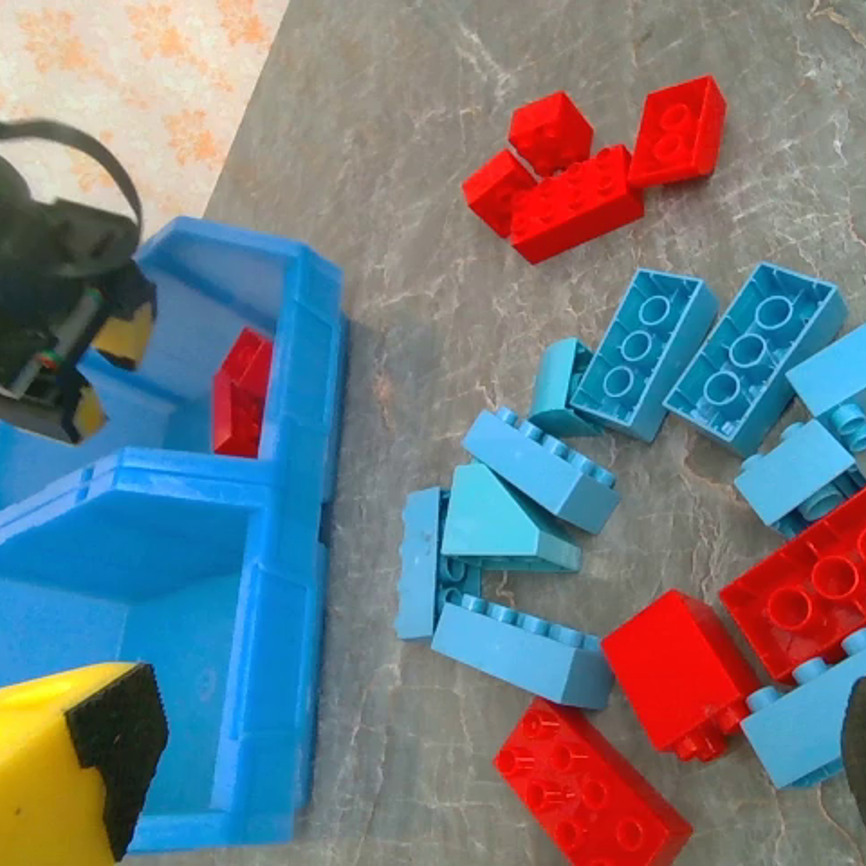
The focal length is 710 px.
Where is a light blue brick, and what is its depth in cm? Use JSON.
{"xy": [666, 314], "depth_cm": 27.5}
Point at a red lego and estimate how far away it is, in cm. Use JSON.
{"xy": [601, 812], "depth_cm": 22.6}
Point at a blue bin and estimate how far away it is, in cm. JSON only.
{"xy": [132, 545], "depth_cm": 38.7}
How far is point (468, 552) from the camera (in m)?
0.283
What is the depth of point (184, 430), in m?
0.535
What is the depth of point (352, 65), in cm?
59.0
